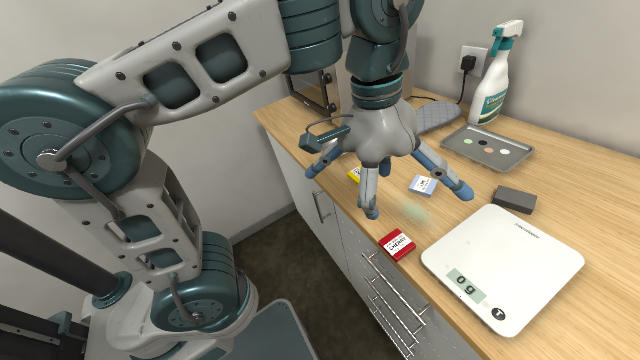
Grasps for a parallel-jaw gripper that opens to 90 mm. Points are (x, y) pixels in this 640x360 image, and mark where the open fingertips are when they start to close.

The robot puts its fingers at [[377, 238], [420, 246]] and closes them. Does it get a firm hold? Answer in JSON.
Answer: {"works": true}

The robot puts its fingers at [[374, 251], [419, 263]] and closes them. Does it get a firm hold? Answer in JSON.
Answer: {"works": false, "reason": "slips"}

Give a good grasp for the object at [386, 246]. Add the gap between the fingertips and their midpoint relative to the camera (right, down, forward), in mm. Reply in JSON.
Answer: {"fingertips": [[381, 254], [412, 234]], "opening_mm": 83, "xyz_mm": [162, 136, 502]}

